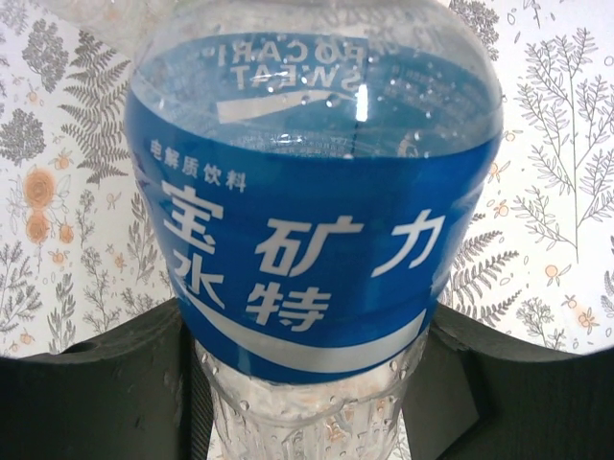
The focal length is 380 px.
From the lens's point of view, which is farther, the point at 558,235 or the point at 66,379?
the point at 558,235

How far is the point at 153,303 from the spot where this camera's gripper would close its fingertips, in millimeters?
265

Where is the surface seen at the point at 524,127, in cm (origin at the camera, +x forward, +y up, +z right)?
(28.2, 7.8, 16.7)

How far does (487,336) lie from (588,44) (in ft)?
0.98

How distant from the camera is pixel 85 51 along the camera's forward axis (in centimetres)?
37.5

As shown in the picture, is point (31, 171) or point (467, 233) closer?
point (467, 233)

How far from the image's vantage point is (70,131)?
0.38 metres

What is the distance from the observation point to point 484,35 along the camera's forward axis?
0.940ft

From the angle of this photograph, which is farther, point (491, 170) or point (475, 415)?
point (491, 170)

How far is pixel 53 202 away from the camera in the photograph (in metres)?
0.39

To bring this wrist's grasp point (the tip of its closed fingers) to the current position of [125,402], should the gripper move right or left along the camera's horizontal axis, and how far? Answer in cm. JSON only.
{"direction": "left", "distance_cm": 3.4}

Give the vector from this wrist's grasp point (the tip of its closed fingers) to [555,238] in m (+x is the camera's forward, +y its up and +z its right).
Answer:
(0.130, 0.013, 0.188)

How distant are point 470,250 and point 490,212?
0.03m

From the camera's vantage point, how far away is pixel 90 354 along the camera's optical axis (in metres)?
0.07

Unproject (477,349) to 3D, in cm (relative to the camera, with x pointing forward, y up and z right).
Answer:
(7.2, -2.3, 3.4)

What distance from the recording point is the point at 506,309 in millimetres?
289

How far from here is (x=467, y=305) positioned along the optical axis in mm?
295

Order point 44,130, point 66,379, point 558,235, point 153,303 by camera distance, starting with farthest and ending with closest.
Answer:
point 44,130 > point 153,303 > point 558,235 > point 66,379

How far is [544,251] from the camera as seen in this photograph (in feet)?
0.92

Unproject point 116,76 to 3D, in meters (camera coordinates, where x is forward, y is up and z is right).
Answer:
(0.367, 0.153, -0.184)

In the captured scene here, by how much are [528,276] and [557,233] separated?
39 millimetres

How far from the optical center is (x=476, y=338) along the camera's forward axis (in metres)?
0.08

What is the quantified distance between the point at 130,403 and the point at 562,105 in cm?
32.9

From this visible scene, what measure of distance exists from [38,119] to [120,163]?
11.3cm

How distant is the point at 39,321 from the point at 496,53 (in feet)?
1.65

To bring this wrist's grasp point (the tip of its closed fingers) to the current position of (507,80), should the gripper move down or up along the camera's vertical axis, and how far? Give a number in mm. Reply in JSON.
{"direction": "up", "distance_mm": 133}

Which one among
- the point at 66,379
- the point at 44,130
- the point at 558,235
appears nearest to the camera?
the point at 66,379
